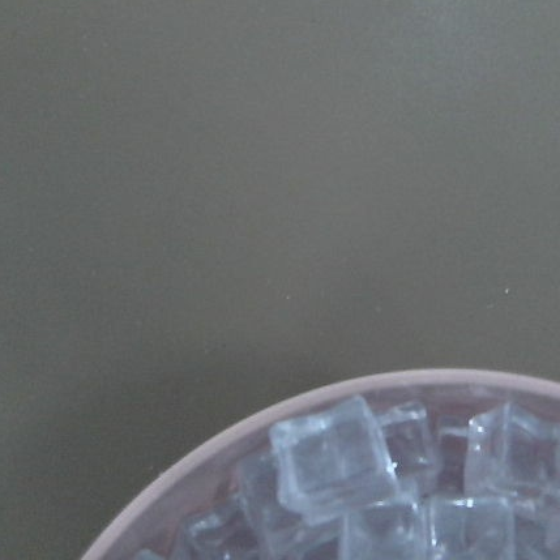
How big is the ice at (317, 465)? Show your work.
Real size ≈ 3.1 cm
Endpoints: (279, 479), (385, 443)
Apparent size = √((385 − 279)² + (479 − 443)²) = 112 px
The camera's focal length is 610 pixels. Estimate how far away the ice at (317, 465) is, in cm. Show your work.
Distance from the camera = focal length × real size ÷ apparent size = 610 × 3.1 ÷ 112 = 16.9 cm
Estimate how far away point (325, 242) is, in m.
0.252
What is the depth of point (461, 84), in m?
0.271
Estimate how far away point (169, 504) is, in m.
0.171
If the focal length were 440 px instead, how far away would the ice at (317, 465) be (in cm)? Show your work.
Distance from the camera = focal length × real size ÷ apparent size = 440 × 3.1 ÷ 112 = 12.2 cm
